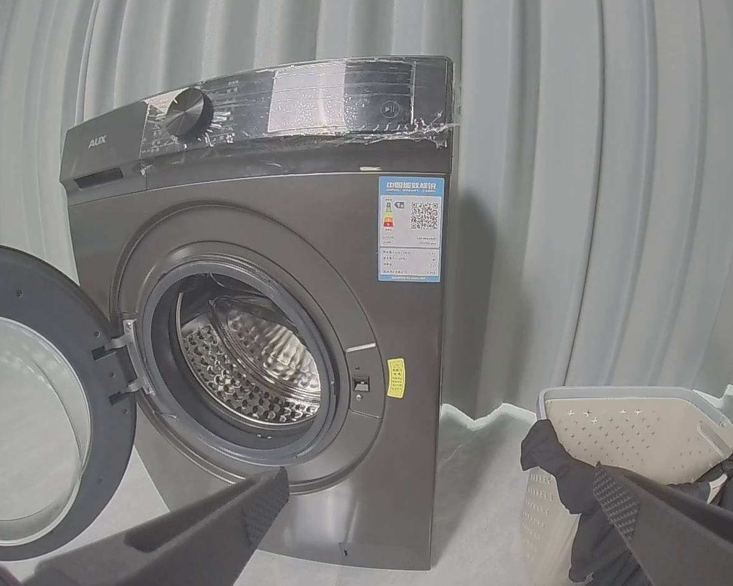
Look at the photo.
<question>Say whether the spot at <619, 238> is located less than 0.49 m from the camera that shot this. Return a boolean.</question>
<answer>false</answer>
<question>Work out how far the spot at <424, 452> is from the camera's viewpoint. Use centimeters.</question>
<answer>42.2</answer>
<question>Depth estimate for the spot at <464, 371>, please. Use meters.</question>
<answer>0.982</answer>
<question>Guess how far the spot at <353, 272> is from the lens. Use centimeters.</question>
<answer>36.7</answer>
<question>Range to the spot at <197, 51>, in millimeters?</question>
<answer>829</answer>
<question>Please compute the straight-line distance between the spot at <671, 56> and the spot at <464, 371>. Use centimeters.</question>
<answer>117.7</answer>
